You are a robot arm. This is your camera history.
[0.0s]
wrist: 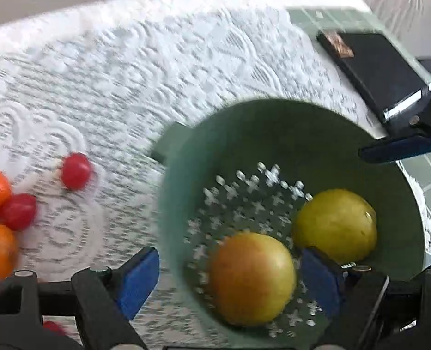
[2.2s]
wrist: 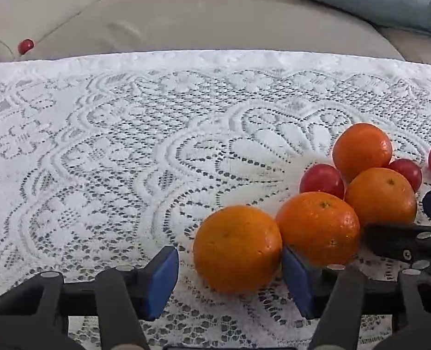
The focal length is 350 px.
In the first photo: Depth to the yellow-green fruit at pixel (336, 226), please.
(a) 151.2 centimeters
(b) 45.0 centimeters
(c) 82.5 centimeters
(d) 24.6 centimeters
d
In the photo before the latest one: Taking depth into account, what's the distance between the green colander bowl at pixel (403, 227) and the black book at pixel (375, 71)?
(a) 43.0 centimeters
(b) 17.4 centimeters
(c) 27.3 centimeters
c
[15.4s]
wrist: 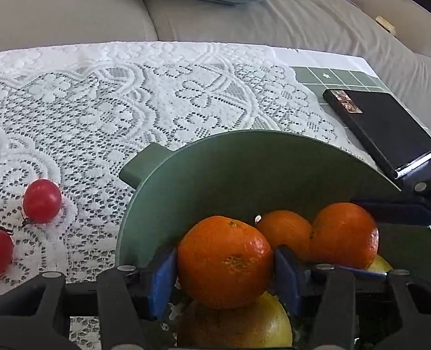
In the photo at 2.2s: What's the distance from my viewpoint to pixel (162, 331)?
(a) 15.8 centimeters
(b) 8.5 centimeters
a
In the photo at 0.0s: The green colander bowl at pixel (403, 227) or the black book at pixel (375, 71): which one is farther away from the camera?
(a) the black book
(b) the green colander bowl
a
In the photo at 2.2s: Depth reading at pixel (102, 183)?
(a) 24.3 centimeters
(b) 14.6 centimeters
a
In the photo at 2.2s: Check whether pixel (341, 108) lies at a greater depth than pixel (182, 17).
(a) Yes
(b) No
b
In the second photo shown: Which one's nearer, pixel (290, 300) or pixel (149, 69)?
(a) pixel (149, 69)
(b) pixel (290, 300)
b
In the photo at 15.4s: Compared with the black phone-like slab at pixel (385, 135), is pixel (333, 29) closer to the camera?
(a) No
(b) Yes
a
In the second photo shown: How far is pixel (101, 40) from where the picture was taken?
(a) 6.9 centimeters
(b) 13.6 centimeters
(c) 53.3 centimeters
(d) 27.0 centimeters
c
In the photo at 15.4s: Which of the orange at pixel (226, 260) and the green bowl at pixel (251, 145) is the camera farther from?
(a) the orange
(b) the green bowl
b
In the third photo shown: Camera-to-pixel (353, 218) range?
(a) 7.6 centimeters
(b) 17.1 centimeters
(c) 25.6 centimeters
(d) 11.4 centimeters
b
